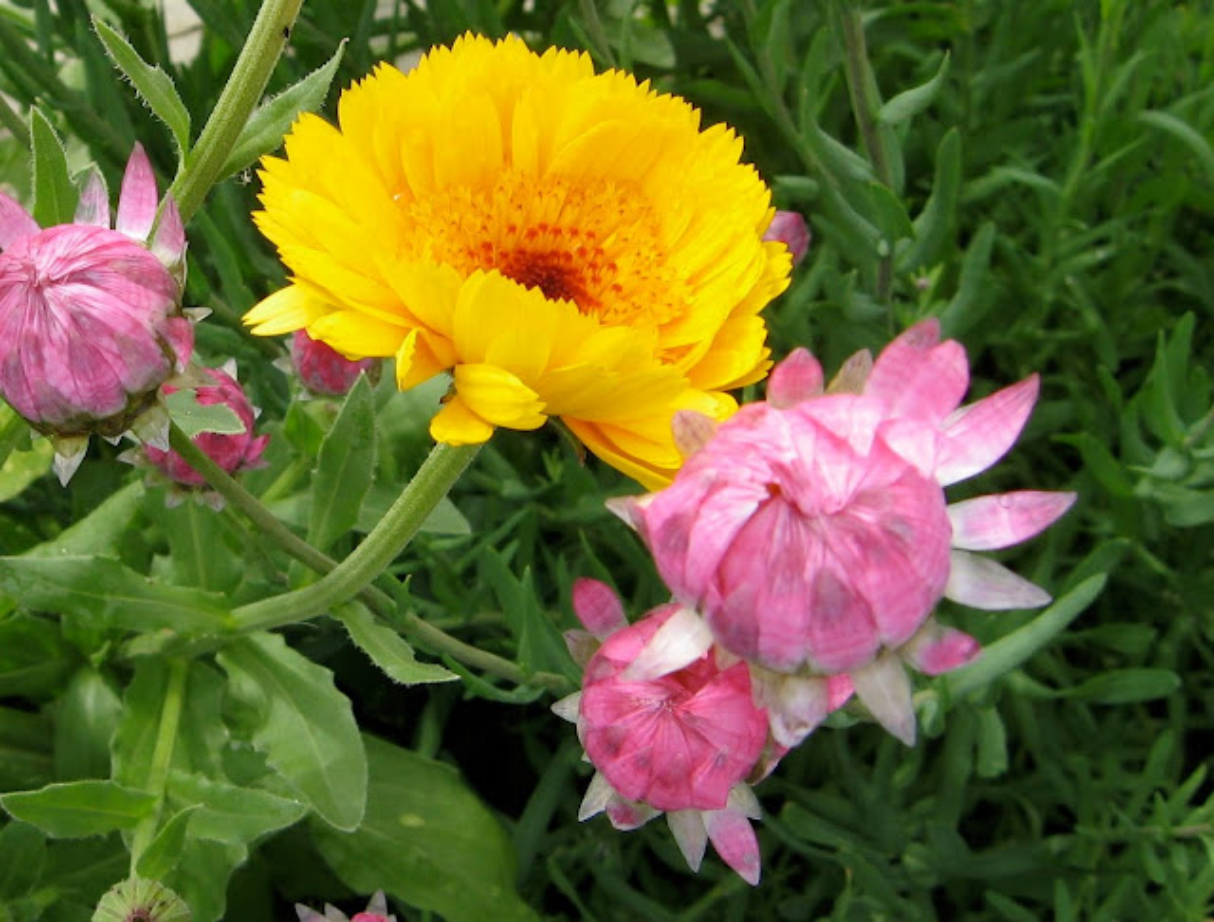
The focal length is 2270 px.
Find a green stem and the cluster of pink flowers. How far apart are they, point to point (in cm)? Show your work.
Green stem: at (367, 592), depth ≈ 29.1 cm
Cluster of pink flowers: at (799, 583), depth ≈ 21.6 cm
Offset in the image plane ≈ 4.9 cm
Depth offset = 29.1 - 21.6 = 7.5 cm
Total distance = √(offset in the image plane² + depth offset²) = √(4.9² + 7.5²) = 9.0 cm
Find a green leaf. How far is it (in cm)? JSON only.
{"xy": [302, 725], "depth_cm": 30.5}
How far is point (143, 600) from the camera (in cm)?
29.3
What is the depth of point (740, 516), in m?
0.22
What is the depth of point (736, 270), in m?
0.26
